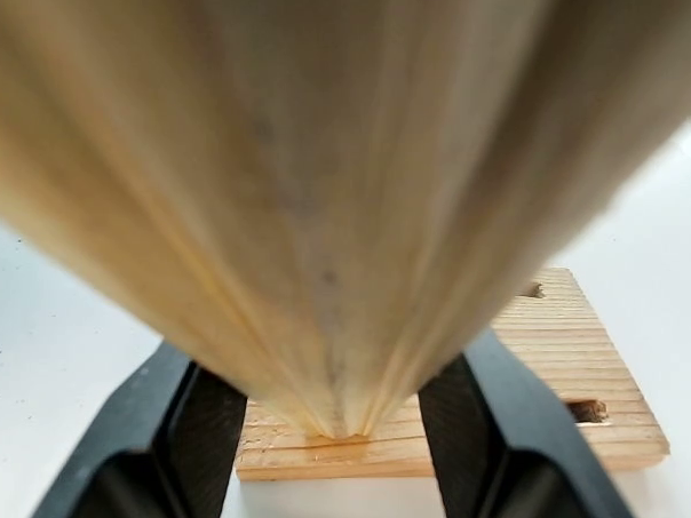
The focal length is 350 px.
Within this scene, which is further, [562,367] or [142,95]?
[562,367]

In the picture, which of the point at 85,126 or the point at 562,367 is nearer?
the point at 85,126

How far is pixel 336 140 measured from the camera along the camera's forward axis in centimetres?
4.7

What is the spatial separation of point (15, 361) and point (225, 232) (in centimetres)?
23.9

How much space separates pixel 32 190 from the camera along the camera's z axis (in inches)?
2.08

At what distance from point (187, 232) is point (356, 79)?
0.034 meters

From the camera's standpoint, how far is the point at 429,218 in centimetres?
5.4

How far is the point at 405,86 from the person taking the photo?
4.5 cm

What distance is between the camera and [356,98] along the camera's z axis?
4.5 centimetres

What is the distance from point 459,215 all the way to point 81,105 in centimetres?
5.6

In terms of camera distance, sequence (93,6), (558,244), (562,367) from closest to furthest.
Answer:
1. (93,6)
2. (558,244)
3. (562,367)

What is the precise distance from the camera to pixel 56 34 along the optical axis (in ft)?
0.142

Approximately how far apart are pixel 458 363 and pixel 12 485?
0.228m

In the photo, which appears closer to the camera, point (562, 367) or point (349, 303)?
point (349, 303)

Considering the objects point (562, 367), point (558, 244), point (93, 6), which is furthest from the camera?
point (562, 367)

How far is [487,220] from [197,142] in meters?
0.045

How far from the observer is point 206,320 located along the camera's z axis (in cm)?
6.6

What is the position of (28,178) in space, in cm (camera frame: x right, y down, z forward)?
(-4.8, -1.2, 5.2)

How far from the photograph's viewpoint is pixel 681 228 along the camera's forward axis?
355 millimetres

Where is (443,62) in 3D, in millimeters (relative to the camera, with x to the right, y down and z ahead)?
(12, -24, 44)

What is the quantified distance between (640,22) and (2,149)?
0.291ft

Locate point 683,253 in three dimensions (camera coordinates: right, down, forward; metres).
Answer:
(0.318, -0.005, 0.330)

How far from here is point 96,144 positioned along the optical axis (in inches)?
2.00
